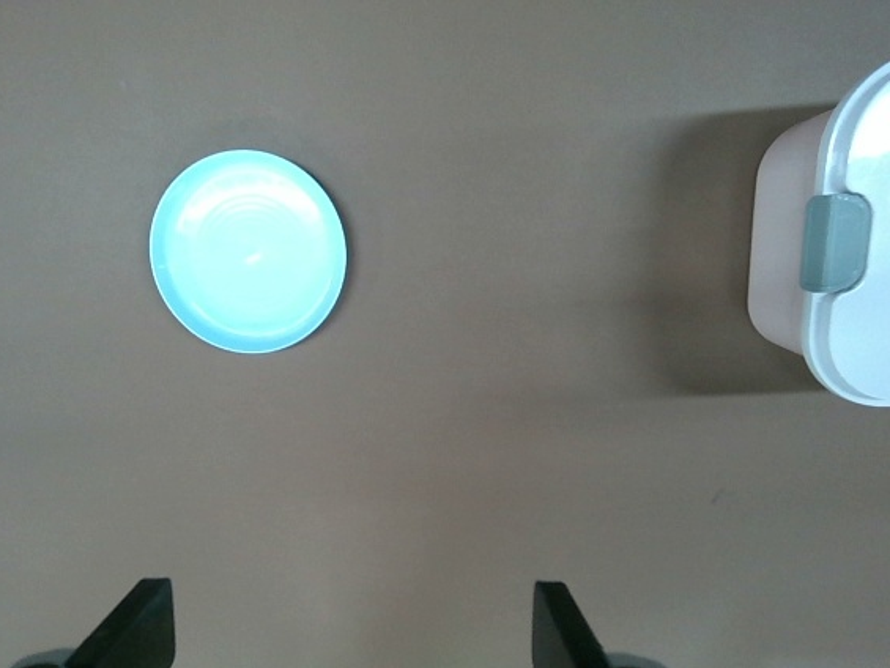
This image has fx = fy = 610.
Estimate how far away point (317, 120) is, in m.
0.55
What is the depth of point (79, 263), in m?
0.59
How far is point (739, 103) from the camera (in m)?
0.53
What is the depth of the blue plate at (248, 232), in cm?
55.6
